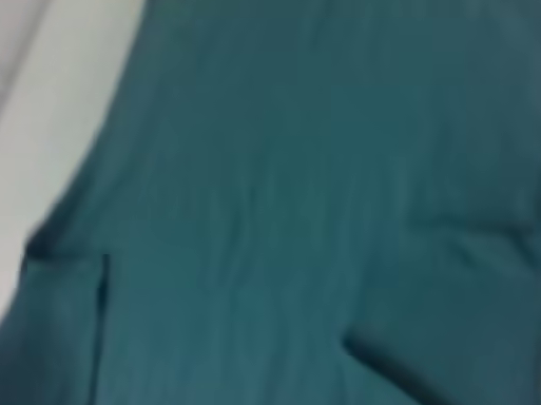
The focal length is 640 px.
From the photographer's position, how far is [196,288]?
0.476 meters

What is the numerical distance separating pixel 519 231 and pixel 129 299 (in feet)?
1.065

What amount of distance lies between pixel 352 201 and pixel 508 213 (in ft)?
0.346

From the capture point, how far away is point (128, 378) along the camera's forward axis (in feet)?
1.577

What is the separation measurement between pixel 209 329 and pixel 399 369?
15.9 cm

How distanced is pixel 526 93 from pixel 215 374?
25.6 cm

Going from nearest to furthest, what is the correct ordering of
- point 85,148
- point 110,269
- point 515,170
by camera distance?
point 515,170 → point 110,269 → point 85,148

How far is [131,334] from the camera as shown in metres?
0.503

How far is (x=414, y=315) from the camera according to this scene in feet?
1.107

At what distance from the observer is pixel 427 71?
42.1cm

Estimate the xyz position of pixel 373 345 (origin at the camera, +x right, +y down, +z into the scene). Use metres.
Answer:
(0.056, 0.078, 0.347)

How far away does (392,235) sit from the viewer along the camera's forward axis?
0.374 m

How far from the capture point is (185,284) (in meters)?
0.488

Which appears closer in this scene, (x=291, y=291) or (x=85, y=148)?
(x=291, y=291)

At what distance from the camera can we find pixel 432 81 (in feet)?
1.354

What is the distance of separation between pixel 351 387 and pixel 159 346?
0.179 metres

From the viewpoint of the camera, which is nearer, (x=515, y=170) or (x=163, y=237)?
(x=515, y=170)

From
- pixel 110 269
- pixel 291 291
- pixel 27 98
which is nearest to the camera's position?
pixel 291 291

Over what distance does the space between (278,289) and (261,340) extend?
0.113ft

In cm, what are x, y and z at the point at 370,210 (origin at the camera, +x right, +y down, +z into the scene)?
(6.2, 0.5, 39.5)

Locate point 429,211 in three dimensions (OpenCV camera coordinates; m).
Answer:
(0.091, 0.005, 0.365)

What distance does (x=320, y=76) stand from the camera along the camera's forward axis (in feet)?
1.640

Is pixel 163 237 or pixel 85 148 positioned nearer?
pixel 163 237
